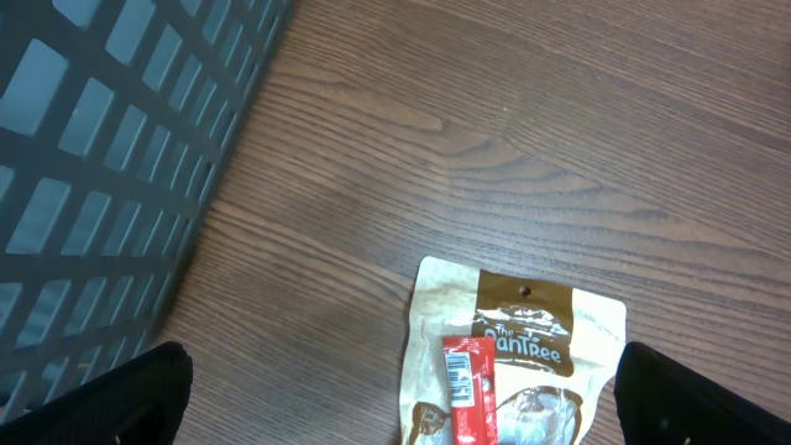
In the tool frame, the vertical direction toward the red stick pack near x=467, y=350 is down.
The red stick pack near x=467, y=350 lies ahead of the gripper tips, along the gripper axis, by 12.7 cm.
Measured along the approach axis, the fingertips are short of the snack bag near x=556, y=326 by 14.7 cm.
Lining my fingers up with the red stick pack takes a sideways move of 4.6 cm right.
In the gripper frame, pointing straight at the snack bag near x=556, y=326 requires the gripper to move down.
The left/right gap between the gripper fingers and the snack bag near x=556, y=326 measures 11.1 cm right.
